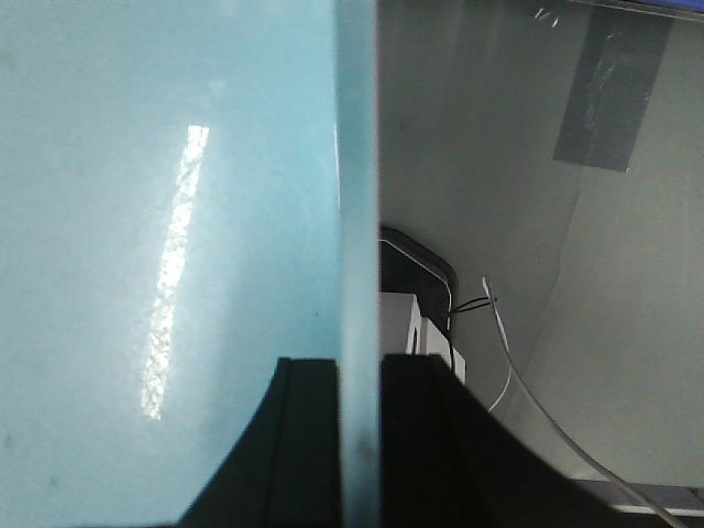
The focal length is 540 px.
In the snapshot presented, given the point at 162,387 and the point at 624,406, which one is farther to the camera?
the point at 624,406

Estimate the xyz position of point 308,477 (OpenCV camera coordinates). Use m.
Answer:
(-0.006, 0.034, 0.079)

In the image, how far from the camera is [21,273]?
0.181m

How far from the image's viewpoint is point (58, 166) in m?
0.178

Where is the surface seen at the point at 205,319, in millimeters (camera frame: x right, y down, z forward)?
(-48, 24, 180)

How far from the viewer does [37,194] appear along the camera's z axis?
0.178 m

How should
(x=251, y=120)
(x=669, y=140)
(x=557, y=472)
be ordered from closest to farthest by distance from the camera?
(x=557, y=472), (x=251, y=120), (x=669, y=140)

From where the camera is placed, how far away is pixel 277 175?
0.564ft

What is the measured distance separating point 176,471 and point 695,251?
116.9 cm

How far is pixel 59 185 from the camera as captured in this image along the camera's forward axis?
0.583ft

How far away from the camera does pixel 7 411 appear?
0.615 ft

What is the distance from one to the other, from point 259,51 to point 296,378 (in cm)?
11.0

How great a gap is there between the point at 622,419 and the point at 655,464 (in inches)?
4.11

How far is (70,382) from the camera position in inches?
7.29

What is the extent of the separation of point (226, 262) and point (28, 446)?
9.6 cm

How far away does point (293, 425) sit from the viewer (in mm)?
91

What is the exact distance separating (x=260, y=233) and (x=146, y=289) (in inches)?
1.66

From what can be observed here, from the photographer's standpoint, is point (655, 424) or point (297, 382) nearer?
point (297, 382)

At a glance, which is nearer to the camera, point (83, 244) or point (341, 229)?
point (341, 229)

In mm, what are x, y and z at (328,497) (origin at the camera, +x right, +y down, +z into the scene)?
(-3, 35, 75)

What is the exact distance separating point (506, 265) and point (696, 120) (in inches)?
16.26

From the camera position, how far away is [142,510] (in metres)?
0.192

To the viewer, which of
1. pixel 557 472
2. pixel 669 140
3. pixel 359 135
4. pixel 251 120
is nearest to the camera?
pixel 557 472
